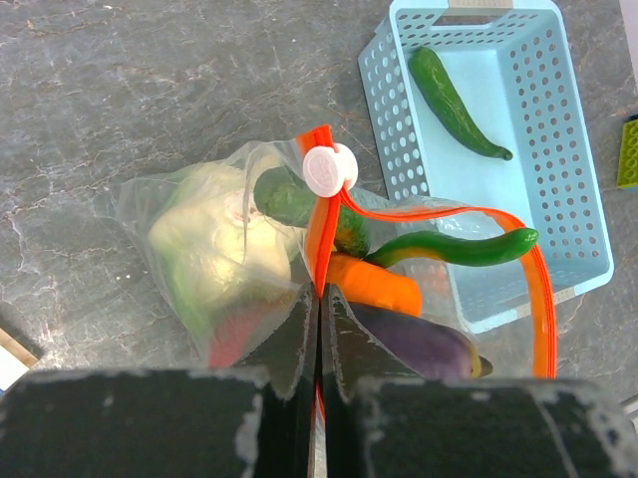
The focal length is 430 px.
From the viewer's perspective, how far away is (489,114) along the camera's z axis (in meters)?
0.495

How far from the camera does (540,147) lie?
48.1cm

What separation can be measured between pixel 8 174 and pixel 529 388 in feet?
1.261

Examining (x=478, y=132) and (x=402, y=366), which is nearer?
(x=402, y=366)

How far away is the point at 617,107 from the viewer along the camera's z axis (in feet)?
1.933

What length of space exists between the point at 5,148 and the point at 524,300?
0.455 meters

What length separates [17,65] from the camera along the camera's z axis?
0.329 meters

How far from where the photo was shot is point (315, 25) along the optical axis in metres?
0.424

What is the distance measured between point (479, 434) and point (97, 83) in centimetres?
39.6

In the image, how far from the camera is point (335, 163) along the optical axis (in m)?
0.131

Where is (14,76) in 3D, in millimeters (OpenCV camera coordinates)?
(-230, -123, 328)

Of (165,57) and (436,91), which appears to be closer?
(165,57)

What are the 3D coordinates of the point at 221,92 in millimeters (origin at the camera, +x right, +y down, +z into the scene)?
(-86, -131, 385)

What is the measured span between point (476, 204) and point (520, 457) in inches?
19.16

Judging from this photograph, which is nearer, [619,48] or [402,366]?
[402,366]

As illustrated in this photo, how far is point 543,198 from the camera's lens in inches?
19.32

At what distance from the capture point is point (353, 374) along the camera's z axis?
0.077m
